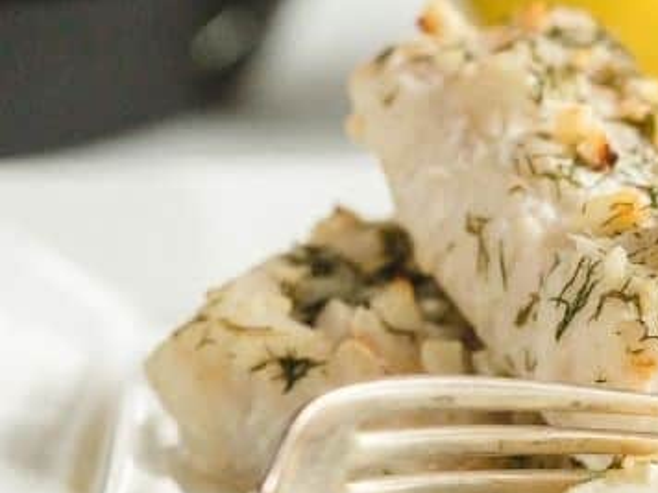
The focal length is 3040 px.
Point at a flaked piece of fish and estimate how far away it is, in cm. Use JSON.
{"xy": [300, 342], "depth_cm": 39.1}
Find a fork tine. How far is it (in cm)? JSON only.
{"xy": [523, 397], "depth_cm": 35.5}
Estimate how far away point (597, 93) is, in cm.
40.1
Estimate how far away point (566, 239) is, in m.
0.38
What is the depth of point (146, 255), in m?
0.45
